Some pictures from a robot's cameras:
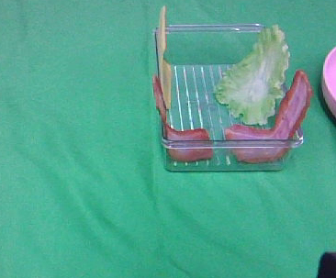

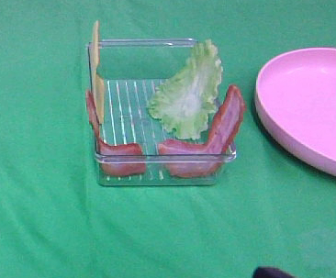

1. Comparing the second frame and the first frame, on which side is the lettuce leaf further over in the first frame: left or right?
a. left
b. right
b
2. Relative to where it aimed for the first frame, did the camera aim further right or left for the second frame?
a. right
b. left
a
